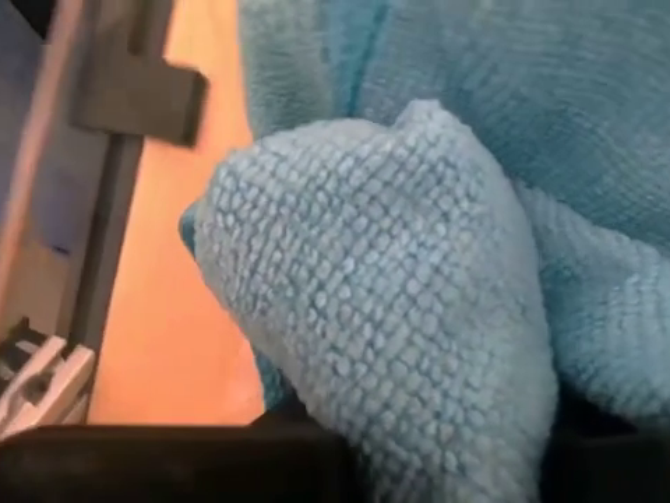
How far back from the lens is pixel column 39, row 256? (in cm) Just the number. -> 16.6
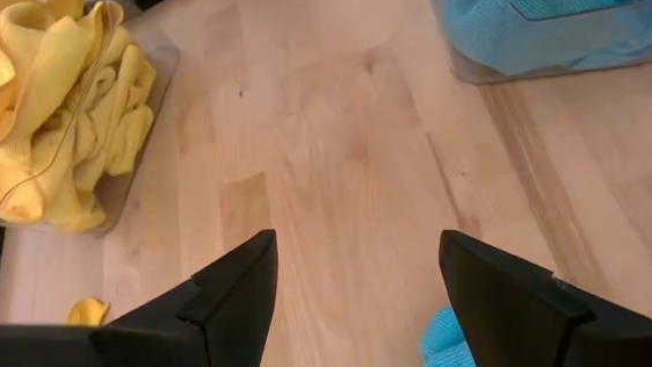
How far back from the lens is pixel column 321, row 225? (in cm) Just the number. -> 29.5
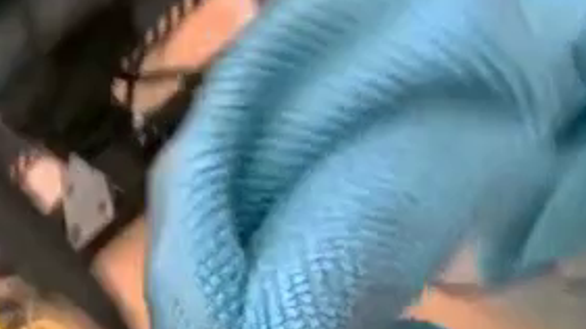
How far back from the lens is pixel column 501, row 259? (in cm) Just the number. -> 23.4
